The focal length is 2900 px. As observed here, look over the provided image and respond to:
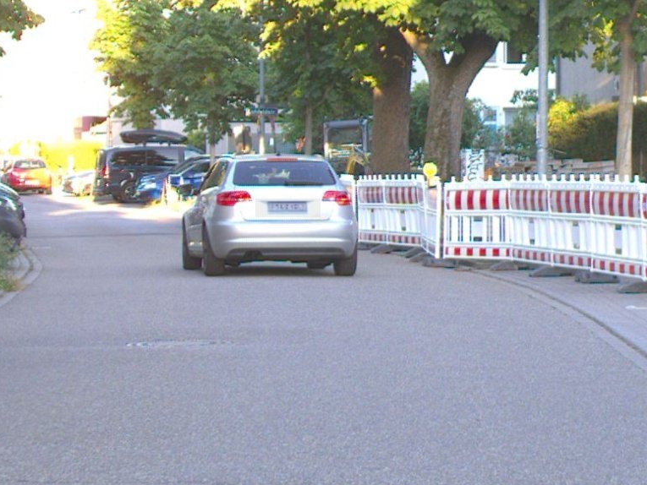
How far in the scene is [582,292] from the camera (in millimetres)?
29912

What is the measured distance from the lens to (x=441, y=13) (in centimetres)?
5215

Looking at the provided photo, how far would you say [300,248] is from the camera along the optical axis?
1270 inches

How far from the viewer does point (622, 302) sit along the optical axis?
92.4ft

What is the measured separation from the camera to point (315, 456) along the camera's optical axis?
45.9ft

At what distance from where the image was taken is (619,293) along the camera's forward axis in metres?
29.8

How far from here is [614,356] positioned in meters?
21.2

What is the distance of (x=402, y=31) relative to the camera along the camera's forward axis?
55.9m

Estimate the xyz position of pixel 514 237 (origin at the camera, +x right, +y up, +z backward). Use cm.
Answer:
(242, 7, -3663)

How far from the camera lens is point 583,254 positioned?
109 ft

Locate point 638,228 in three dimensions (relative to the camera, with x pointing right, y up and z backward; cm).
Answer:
(335, 14, -3083)
